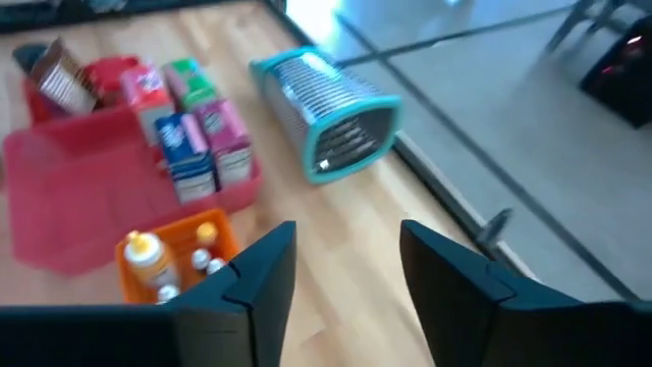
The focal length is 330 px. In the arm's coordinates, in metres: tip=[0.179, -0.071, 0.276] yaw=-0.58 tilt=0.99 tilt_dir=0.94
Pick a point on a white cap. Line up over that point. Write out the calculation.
White cap: at (200, 260)
Spot straight below the gripper: (311, 363)
Offset right in the image ≈ -0.124 m
Offset up in the image ≈ 0.090 m
Image right, in the arm's axes = (cos(yaw), sin(yaw)) = (cos(-0.58), sin(-0.58)) = (0.836, -0.548)
Image up, in the arm's axes = (-sin(yaw), cos(yaw)) = (0.548, 0.836)
Move = offset right × image right + offset up × image up = -0.124 × (0.836, -0.548) + 0.090 × (0.548, 0.836) = (-0.054, 0.143) m
Goal = tip + move = (0.179, -0.071) + (-0.054, 0.143) = (0.125, 0.072) m
Distance to move = √((-0.054)² + 0.143²) = 0.153 m
Lined up to begin with (within 0.02 m)? 0.153 ≥ 0.02, so no
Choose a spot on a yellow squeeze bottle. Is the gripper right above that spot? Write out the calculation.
Yellow squeeze bottle: at (148, 254)
Spot straight below the gripper: (311, 363)
Offset right in the image ≈ -0.153 m
Offset up in the image ≈ 0.071 m
Image right, in the arm's axes = (cos(yaw), sin(yaw)) = (cos(-0.58), sin(-0.58)) = (0.836, -0.548)
Image up, in the arm's axes = (-sin(yaw), cos(yaw)) = (0.548, 0.836)
Move = offset right × image right + offset up × image up = -0.153 × (0.836, -0.548) + 0.071 × (0.548, 0.836) = (-0.089, 0.143) m
Goal = tip + move = (0.179, -0.071) + (-0.089, 0.143) = (0.090, 0.072) m
Distance to move = √((-0.089)² + 0.143²) = 0.168 m
Lined up (within 0.02 m)? 0.168 ≥ 0.02, so no
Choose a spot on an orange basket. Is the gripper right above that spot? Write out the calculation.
Orange basket: at (175, 233)
Spot straight below the gripper: (311, 363)
Offset right in the image ≈ -0.155 m
Offset up in the image ≈ 0.118 m
Image right, in the arm's axes = (cos(yaw), sin(yaw)) = (cos(-0.58), sin(-0.58)) = (0.836, -0.548)
Image up, in the arm's axes = (-sin(yaw), cos(yaw)) = (0.548, 0.836)
Move = offset right × image right + offset up × image up = -0.155 × (0.836, -0.548) + 0.118 × (0.548, 0.836) = (-0.065, 0.184) m
Goal = tip + move = (0.179, -0.071) + (-0.065, 0.184) = (0.114, 0.113) m
Distance to move = √((-0.065)² + 0.184²) = 0.195 m
Lined up (within 0.02 m)? 0.195 ≥ 0.02, so no
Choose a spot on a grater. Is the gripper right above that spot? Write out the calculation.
Grater: at (336, 113)
Spot straight below the gripper: (311, 363)
Offset right in the image ≈ 0.019 m
Offset up in the image ≈ 0.249 m
Image right, in the arm's axes = (cos(yaw), sin(yaw)) = (cos(-0.58), sin(-0.58)) = (0.836, -0.548)
Image up, in the arm's axes = (-sin(yaw), cos(yaw)) = (0.548, 0.836)
Move = offset right × image right + offset up × image up = 0.019 × (0.836, -0.548) + 0.249 × (0.548, 0.836) = (0.152, 0.198) m
Goal = tip + move = (0.179, -0.071) + (0.152, 0.198) = (0.331, 0.127) m
Distance to move = √(0.152² + 0.198²) = 0.250 m
Lined up (within 0.02 m)? 0.250 ≥ 0.02, so no
